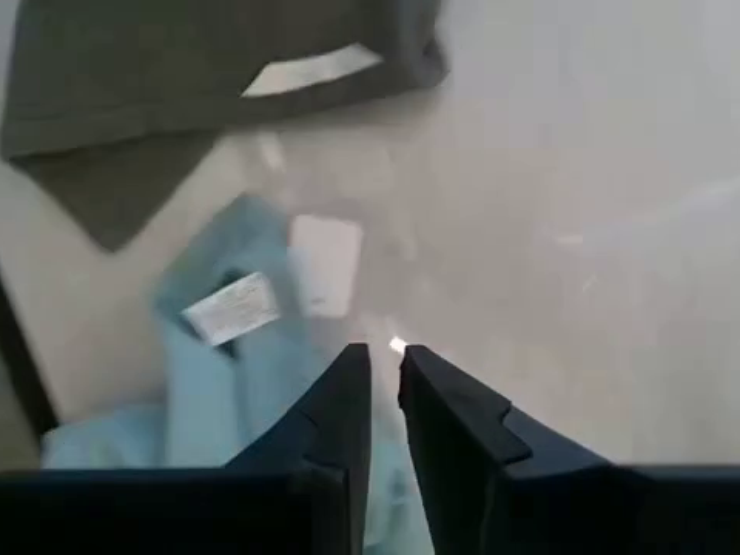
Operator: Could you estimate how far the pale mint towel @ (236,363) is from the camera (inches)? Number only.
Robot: 9
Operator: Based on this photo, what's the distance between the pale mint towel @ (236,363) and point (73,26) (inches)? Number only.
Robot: 7
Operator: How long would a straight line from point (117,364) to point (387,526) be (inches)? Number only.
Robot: 6
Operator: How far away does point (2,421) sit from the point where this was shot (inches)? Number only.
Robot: 10
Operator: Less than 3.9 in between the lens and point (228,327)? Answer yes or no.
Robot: No.
